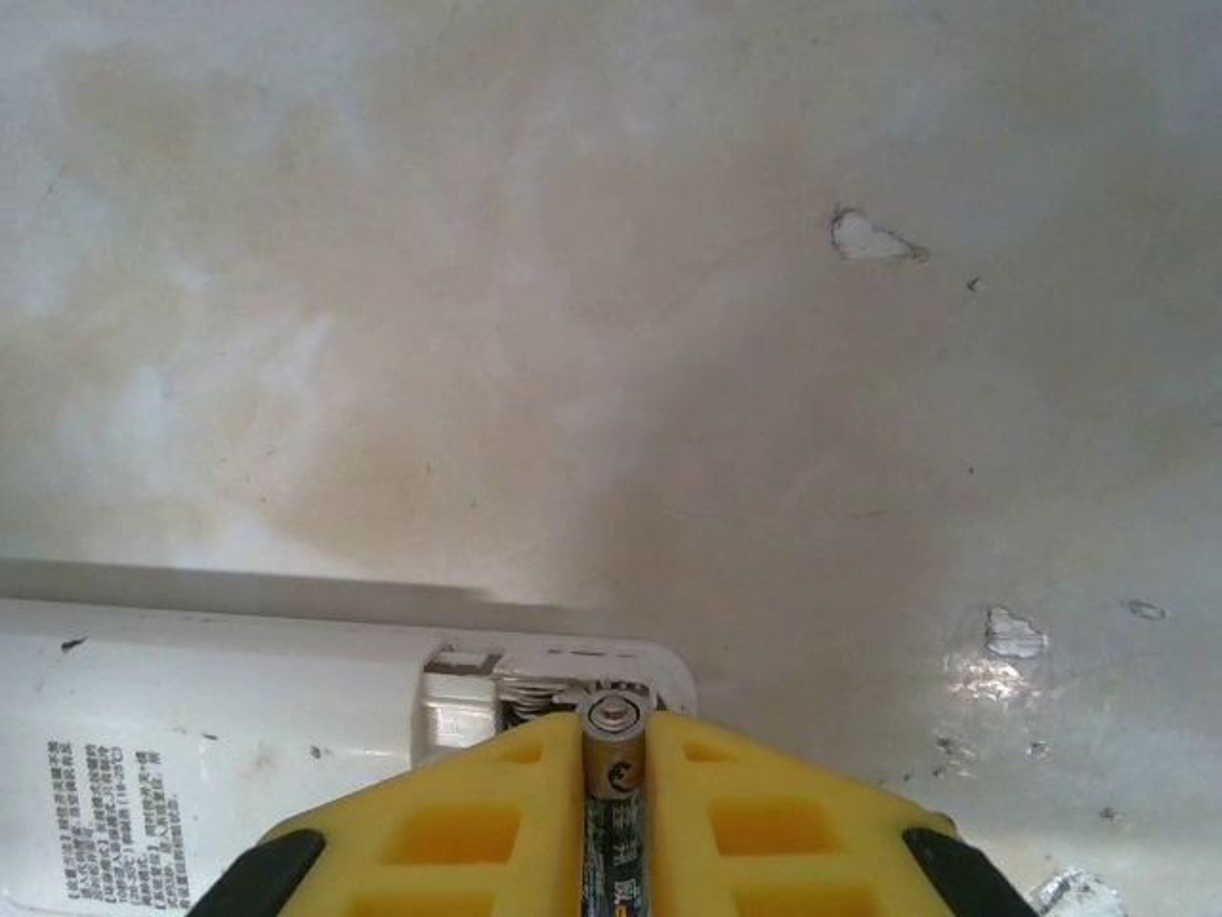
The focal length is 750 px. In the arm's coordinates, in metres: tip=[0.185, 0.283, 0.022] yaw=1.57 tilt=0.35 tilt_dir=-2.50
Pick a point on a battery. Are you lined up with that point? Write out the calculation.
Battery: pixel (613, 761)
Spot straight below the gripper: (616, 750)
Error right in the picture ≈ 0.001 m
Error up in the picture ≈ 0.002 m
Picture right, in the arm's axes = (cos(yaw), sin(yaw)) = (cos(1.57), sin(1.57)) = (0.001, 1.000)
Picture up, in the arm's axes = (-sin(yaw), cos(yaw)) = (-1.000, 0.001)
Move = error right × picture right + error up × picture up = 0.001 × (0.001, 1.000) + 0.002 × (-1.000, 0.001) = (-0.002, 0.001) m
Target = tip + move = (0.185, 0.283) + (-0.002, 0.001) = (0.183, 0.284) m
Distance to move = √((-0.002)² + 0.001²) = 0.002 m
Lined up (within 0.02 m)? 0.002 < 0.02, so yes
